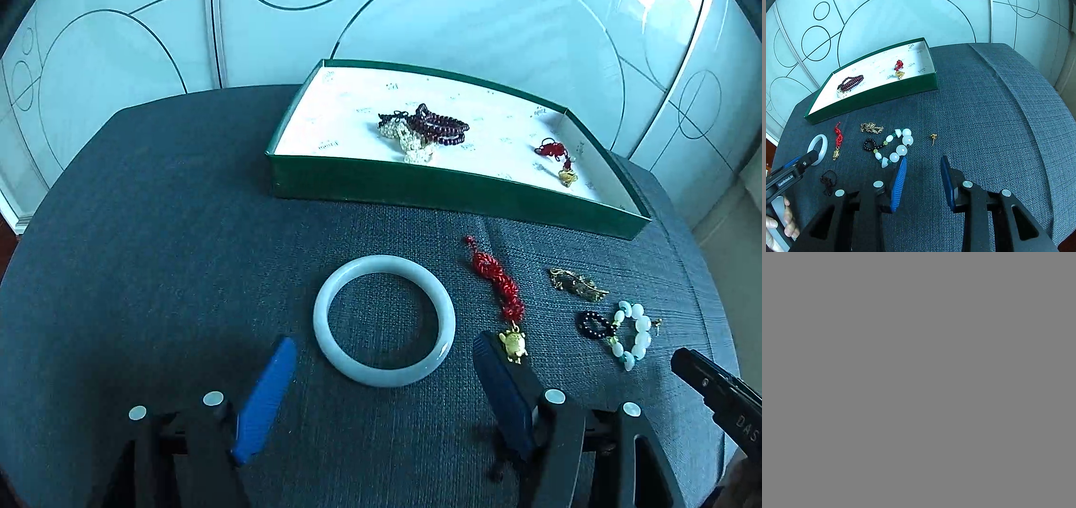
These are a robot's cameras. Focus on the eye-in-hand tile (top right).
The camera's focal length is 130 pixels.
- depth to the gold ear stud seen at (933, 137): 163 mm
- line length the cloth-covered round table seen at (987, 110) to the gold ear stud seen at (933, 137): 91 mm
- the box seen at (873, 97) camera distance: 216 mm
- depth at the spot at (1020, 159): 122 mm
- camera-to-spot at (871, 81) distance: 286 mm
- est. distance the box seen at (873, 97) to the spot at (1020, 159): 244 mm
- range to the cloth-covered round table seen at (987, 110): 173 mm
